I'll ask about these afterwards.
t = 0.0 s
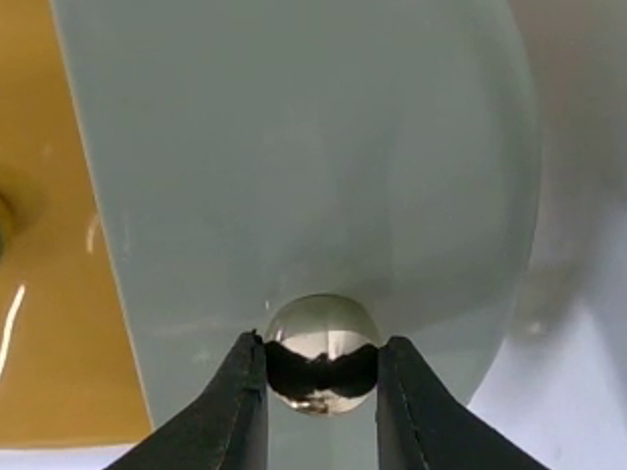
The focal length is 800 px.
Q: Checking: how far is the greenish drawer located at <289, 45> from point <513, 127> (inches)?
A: roughly 1.6 in
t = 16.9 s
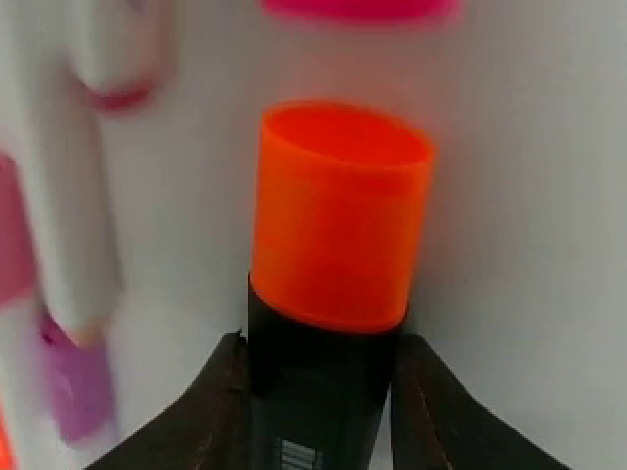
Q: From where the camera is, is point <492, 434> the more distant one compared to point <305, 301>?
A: no
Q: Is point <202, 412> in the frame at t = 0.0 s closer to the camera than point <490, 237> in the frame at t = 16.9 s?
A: yes
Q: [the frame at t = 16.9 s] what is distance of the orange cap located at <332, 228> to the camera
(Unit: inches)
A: roughly 4.6 in
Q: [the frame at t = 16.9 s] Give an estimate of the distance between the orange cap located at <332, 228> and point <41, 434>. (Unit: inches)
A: roughly 4.2 in
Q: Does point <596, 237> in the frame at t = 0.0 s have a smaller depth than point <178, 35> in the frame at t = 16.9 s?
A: no
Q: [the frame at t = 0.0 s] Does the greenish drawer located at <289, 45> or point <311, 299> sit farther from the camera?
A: point <311, 299>
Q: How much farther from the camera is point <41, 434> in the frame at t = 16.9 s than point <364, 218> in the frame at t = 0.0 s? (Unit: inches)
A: 2.0 in
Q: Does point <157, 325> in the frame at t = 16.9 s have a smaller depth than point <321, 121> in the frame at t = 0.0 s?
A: no
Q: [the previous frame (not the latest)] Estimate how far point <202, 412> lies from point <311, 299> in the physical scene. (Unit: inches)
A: roughly 1.8 in
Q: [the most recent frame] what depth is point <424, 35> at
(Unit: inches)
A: roughly 4.3 in
